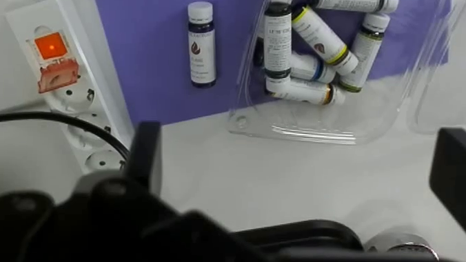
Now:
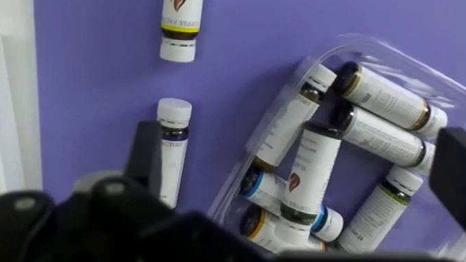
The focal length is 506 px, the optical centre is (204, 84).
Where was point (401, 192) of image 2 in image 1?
[375, 32]
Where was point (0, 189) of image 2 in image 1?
[94, 90]
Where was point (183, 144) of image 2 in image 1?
[212, 33]
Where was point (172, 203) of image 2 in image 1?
[211, 78]
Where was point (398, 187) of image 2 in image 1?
[371, 29]
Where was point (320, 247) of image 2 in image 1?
[326, 89]
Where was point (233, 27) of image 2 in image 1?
out of view
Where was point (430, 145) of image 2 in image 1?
out of view
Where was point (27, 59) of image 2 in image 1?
out of view
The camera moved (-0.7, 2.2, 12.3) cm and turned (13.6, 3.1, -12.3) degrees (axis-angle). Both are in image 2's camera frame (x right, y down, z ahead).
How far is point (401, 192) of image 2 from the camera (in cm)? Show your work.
In image 1: (375, 32)
Lens distortion: small
With the camera's turn undone = (375, 32) rotated by (-13.6, -3.1, 12.3) degrees = (341, 186)
Disparity in x = 341 - 401 = -60 px
Pixels from centre = 341 - 204 = 137 px
Depth = (focal length * move right - pixels from centre * move ahead) / disparity = (506 * (-0.7) - 137 * 12.3) / (-60) = (-354.2 - 1685.1) / (-60) = -2039.3 / (-60) = 34.0 cm
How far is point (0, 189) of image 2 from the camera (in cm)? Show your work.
In image 1: (94, 90)
Lens distortion: small
With the camera's turn undone = (94, 90) rotated by (-13.6, -3.1, 12.3) degrees = (50, 185)
Disparity in x = 50 - 0 = 50 px
Pixels from centre = 50 - 204 = -154 px
Depth = (focal length * move right - pixels from centre * move ahead) / disparity = (506 * (-0.7) - (-154) * 12.3) / 50 = (-354.2 - (-1894.2)) / 50 = 1540 / 50 = 30.8 cm
